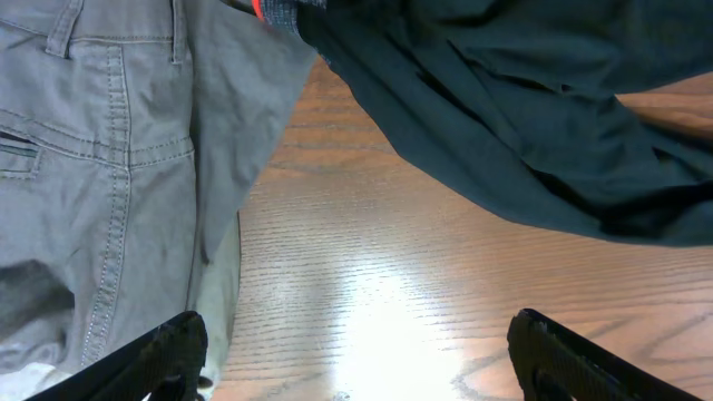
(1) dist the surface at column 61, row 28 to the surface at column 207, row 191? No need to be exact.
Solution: around 5 in
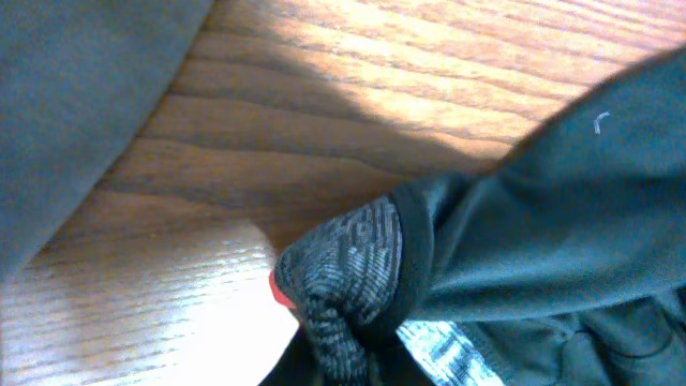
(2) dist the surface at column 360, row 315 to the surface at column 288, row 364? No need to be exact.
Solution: around 1 in
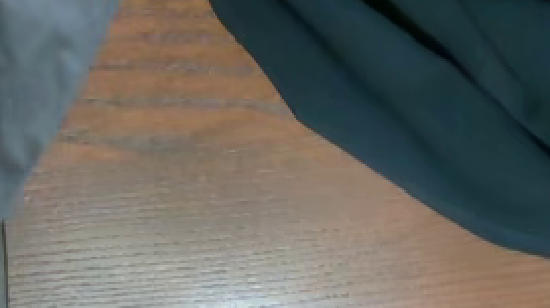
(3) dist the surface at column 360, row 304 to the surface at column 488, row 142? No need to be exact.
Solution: around 4 in
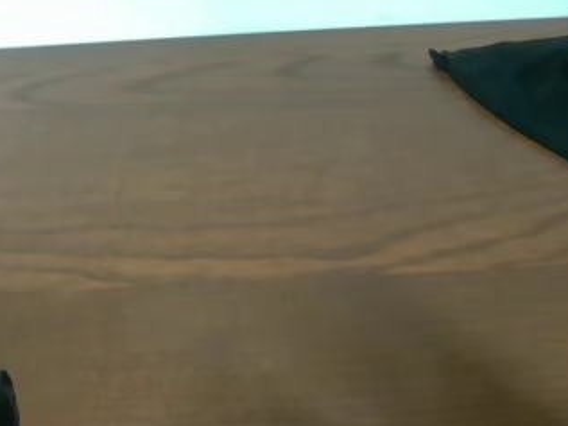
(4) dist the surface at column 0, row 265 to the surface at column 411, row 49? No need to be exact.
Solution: around 15 in
